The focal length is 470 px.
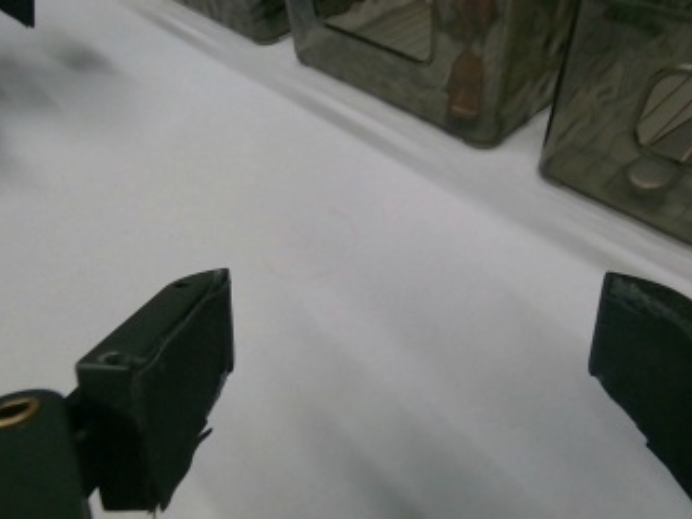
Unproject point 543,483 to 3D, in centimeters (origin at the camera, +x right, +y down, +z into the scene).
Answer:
(5.2, 5.9, 12.2)

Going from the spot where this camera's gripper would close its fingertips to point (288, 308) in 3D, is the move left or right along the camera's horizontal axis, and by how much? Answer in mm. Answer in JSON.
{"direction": "left", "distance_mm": 34}

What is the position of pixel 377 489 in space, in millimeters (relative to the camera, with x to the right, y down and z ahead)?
(9, 62, 126)

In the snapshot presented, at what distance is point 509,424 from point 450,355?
0.089 ft

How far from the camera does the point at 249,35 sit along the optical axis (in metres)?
0.322

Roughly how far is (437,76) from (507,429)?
15.5 cm

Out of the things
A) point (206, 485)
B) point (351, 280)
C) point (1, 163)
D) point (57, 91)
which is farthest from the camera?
point (57, 91)

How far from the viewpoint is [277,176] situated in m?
0.222

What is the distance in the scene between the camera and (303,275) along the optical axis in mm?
180

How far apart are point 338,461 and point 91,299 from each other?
4.57 inches

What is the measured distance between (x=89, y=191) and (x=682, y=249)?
256 millimetres

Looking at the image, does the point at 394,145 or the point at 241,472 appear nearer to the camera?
the point at 241,472

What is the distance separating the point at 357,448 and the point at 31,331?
0.129 metres

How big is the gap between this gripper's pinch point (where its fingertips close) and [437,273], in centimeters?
6.4

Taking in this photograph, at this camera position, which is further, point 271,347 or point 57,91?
point 57,91

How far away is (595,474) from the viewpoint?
0.121 metres

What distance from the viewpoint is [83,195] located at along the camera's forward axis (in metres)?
0.228

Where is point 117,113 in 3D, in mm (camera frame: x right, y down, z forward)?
(-132, -85, 277)

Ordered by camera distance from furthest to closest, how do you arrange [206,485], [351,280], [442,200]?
[442,200], [351,280], [206,485]

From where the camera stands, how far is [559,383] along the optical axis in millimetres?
139

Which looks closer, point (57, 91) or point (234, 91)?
point (234, 91)

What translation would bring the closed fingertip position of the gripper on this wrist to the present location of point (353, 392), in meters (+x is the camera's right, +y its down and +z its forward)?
(-0.011, 0.035, 0.034)

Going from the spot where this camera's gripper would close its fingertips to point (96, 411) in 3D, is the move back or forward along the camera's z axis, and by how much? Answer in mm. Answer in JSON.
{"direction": "back", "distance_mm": 49}

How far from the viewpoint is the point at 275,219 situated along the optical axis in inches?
7.96

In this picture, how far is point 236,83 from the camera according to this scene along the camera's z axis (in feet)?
0.940

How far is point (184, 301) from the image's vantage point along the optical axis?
0.079 metres

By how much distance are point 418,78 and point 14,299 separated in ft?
0.647
